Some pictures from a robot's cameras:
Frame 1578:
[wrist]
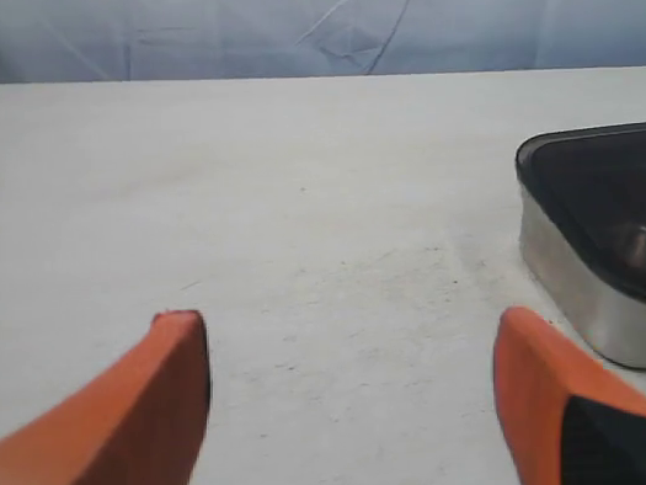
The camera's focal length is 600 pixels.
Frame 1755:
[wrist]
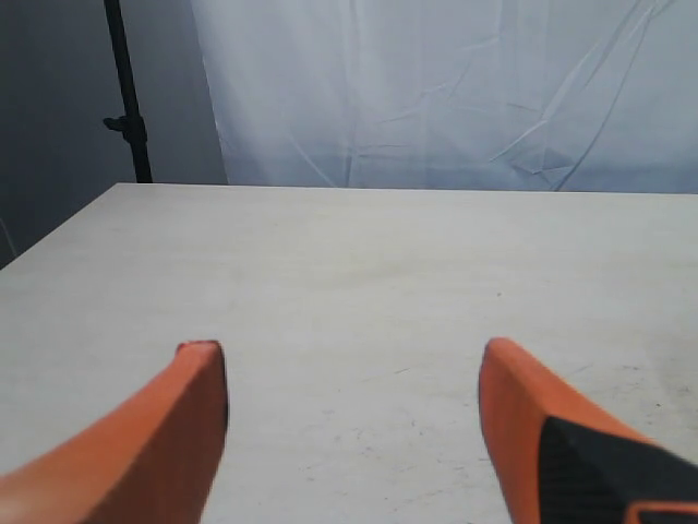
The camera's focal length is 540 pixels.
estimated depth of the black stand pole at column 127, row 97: 785mm
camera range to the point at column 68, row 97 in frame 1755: 955mm
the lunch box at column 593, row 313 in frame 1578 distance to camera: 339mm
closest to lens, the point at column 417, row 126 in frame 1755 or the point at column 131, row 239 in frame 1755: the point at column 131, row 239 in frame 1755
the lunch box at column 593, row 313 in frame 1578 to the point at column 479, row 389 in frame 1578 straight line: 77mm
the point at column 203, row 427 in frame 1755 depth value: 102mm
